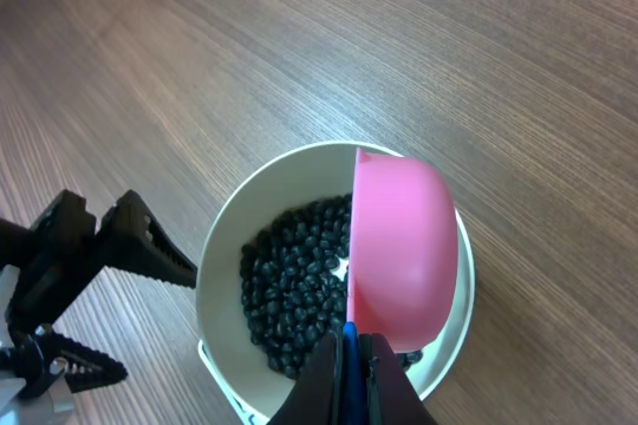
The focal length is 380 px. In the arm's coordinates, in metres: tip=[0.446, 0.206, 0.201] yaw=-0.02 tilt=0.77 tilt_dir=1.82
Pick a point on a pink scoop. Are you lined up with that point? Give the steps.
Pink scoop: pixel (404, 240)
Spot straight below the gripper: (354, 352)
Error right in the image ~ 0.010 m
Error up in the image ~ 0.032 m
Image right, in the arm's axes = (cos(yaw), sin(yaw)) = (cos(-0.02), sin(-0.02)) = (1.000, -0.020)
Image up, in the arm's axes = (-sin(yaw), cos(yaw)) = (0.020, 1.000)
Move = error right * image right + error up * image up = 0.010 * (1.000, -0.020) + 0.032 * (0.020, 1.000) = (0.011, 0.032) m
Target = tip + move = (0.446, 0.206) + (0.011, 0.032) = (0.457, 0.238) m
Distance to move = sqrt(0.011**2 + 0.032**2) = 0.034 m
Lined up (within 0.02 m)? 0.034 >= 0.02, so no
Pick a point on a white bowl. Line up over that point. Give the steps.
White bowl: pixel (307, 175)
Spot straight below the gripper: (354, 352)
Error right in the image ~ -0.068 m
Error up in the image ~ 0.106 m
Image right, in the arm's axes = (cos(yaw), sin(yaw)) = (cos(-0.02), sin(-0.02)) = (1.000, -0.020)
Image up, in the arm's axes = (-sin(yaw), cos(yaw)) = (0.020, 1.000)
Move = error right * image right + error up * image up = -0.068 * (1.000, -0.020) + 0.106 * (0.020, 1.000) = (-0.066, 0.107) m
Target = tip + move = (0.446, 0.206) + (-0.066, 0.107) = (0.380, 0.313) m
Distance to move = sqrt((-0.066)**2 + 0.107**2) = 0.126 m
Lined up before moving (within 0.02 m)? 0.126 >= 0.02, so no
